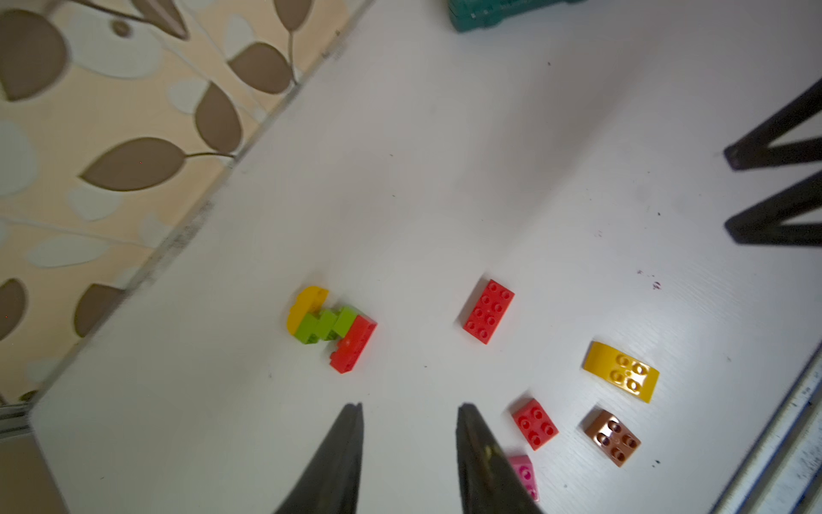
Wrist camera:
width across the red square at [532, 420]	0.03 m.
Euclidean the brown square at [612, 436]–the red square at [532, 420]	0.07 m.
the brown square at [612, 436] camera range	0.28 m.
